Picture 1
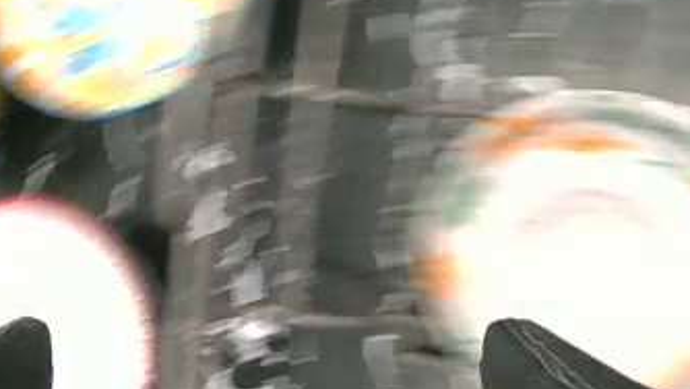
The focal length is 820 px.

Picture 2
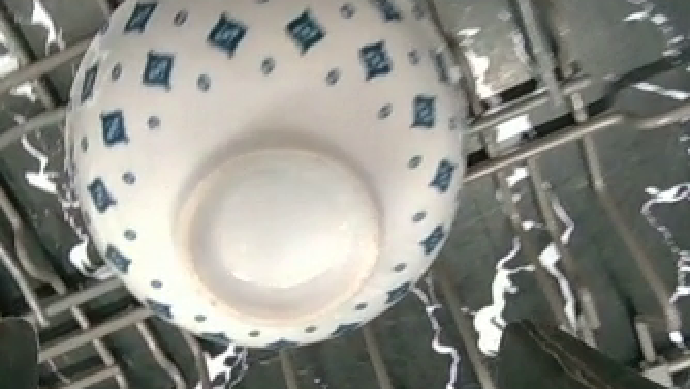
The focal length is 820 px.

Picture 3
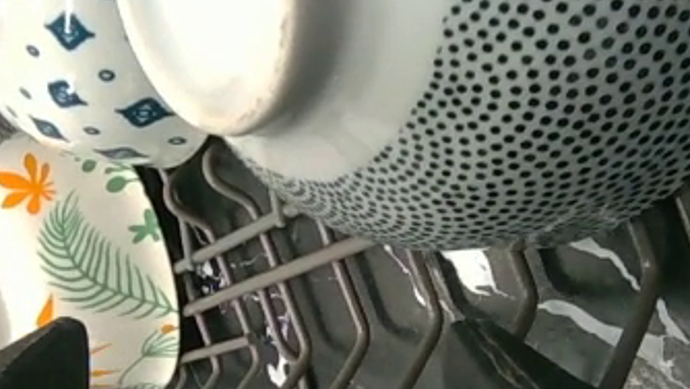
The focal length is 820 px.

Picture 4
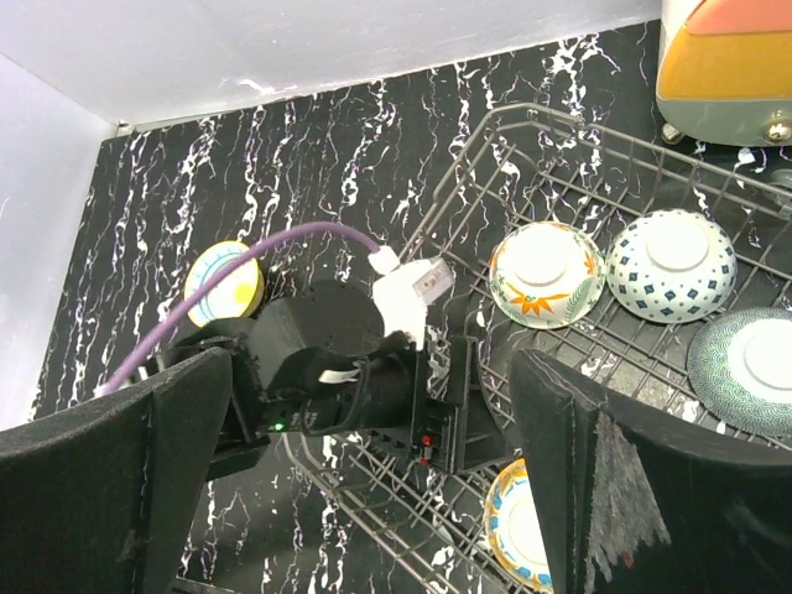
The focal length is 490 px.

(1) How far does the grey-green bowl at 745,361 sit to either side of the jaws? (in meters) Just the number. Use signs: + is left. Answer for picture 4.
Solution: -0.299
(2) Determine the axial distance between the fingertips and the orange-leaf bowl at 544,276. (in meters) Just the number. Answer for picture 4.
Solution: 0.238
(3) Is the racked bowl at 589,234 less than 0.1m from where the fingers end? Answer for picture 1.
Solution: no
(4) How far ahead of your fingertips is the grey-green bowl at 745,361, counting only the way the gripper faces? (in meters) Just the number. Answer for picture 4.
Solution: 0.128
